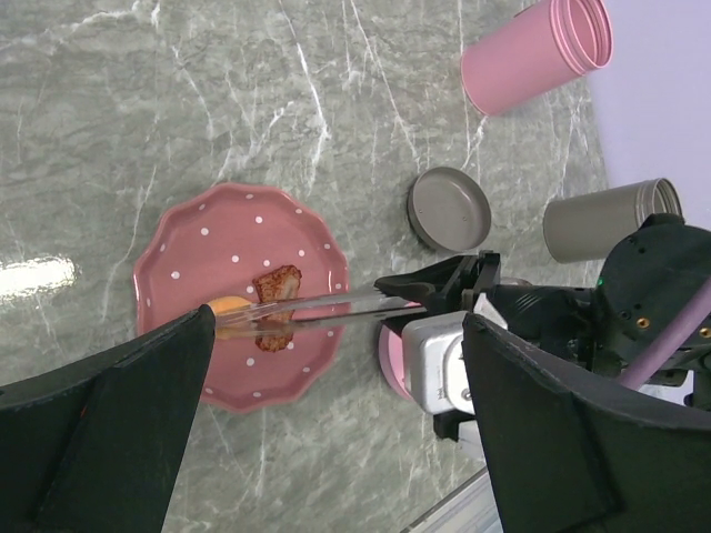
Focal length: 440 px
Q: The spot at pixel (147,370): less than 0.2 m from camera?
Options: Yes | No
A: Yes
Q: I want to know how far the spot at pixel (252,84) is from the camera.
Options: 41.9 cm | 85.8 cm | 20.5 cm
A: 41.9 cm
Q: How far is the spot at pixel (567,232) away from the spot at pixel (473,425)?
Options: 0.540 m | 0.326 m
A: 0.540 m
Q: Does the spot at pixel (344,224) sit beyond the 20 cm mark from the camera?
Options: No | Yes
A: Yes
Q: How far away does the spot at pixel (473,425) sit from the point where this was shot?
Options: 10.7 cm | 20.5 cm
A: 20.5 cm
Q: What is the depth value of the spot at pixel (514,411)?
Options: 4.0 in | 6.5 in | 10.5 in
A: 4.0 in
